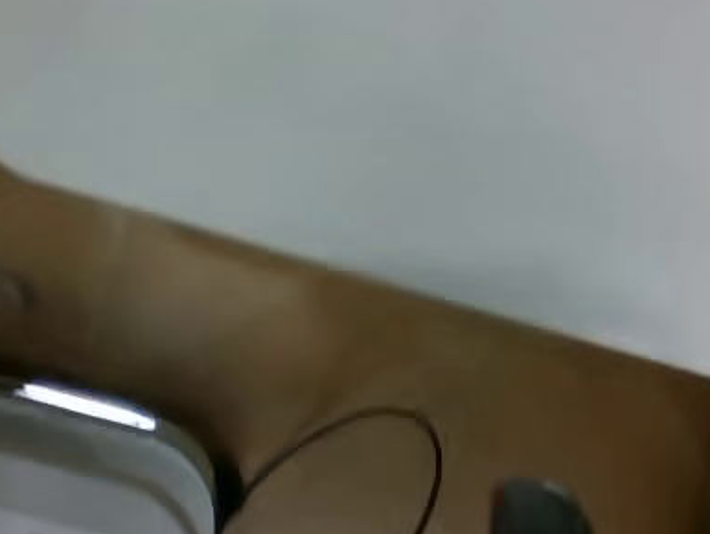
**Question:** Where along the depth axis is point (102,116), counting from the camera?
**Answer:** 38.6cm

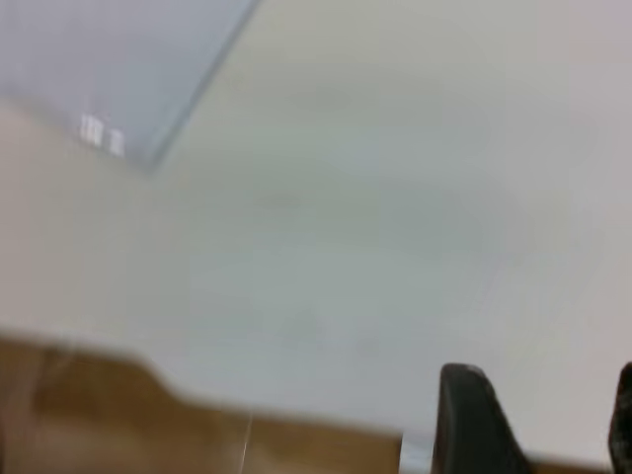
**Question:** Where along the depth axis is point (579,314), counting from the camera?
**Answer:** 44.5cm

